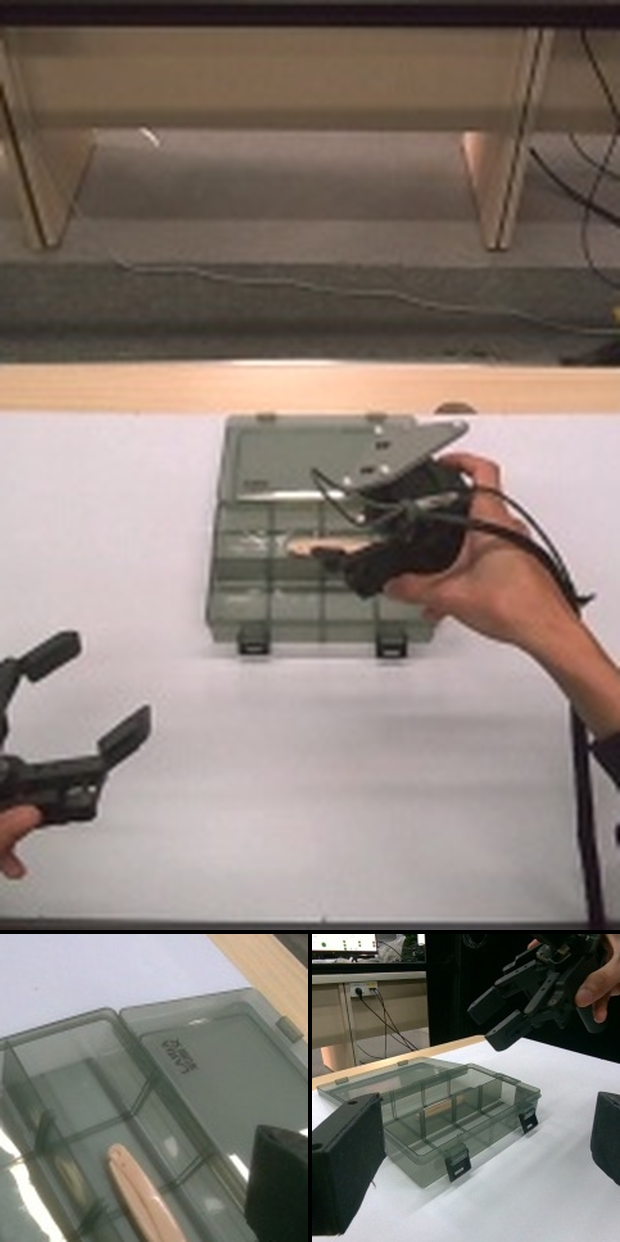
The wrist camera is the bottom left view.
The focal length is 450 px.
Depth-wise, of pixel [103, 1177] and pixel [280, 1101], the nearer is pixel [103, 1177].
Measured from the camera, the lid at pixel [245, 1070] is 30.5cm away.
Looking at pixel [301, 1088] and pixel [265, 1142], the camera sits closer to pixel [265, 1142].
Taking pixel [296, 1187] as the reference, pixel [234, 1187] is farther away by 13.6cm.
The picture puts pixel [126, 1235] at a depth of 22.2cm.
